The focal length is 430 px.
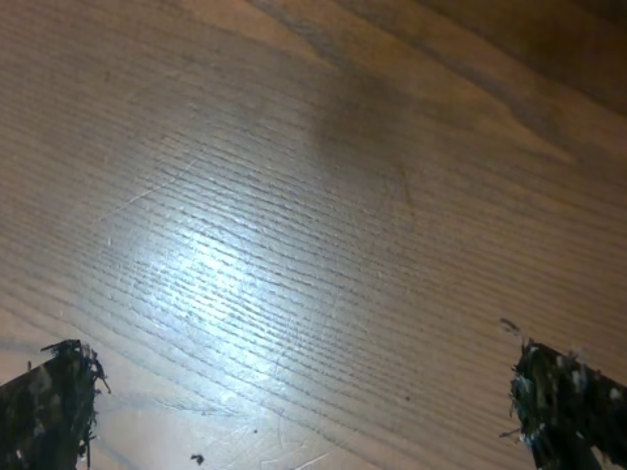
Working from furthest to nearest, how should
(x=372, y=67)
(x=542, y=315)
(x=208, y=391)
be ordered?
(x=208, y=391), (x=542, y=315), (x=372, y=67)

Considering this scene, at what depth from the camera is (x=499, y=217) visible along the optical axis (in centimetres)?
18.5

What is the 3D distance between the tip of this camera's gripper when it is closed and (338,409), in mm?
138

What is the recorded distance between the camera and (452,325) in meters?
0.201

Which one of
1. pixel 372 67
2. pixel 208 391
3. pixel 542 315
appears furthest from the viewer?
pixel 208 391

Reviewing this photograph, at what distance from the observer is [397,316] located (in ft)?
0.662

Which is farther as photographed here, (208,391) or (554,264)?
(208,391)

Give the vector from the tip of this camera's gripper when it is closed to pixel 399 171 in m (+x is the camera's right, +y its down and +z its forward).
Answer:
(0.041, -0.061, 0.088)

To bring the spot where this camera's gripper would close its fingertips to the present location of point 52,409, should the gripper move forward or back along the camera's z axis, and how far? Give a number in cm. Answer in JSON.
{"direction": "back", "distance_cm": 1.7}

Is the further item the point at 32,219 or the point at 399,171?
the point at 32,219

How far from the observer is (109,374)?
227 mm

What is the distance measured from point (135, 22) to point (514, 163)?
0.169 metres

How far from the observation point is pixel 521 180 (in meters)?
0.180

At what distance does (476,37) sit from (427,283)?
4.10 inches

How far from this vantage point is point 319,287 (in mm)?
201

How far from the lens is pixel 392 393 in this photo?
214 mm

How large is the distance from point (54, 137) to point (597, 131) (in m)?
0.235

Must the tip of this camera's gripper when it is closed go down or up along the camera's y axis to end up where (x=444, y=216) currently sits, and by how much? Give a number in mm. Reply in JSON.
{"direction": "up", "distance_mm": 43}

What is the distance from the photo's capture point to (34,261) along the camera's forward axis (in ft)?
0.695

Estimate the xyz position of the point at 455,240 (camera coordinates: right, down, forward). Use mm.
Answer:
(62, 3, 189)

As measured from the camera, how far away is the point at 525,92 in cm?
17.0

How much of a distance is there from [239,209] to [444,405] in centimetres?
13.9

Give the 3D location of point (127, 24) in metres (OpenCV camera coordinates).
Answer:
(-0.079, -0.090, 0.175)

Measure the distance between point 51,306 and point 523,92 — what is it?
24.6 cm

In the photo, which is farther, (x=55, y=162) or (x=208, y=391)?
(x=208, y=391)

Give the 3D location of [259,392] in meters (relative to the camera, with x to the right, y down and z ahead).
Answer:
(-0.029, 0.083, 0.221)

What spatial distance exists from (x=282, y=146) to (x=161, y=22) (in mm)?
72
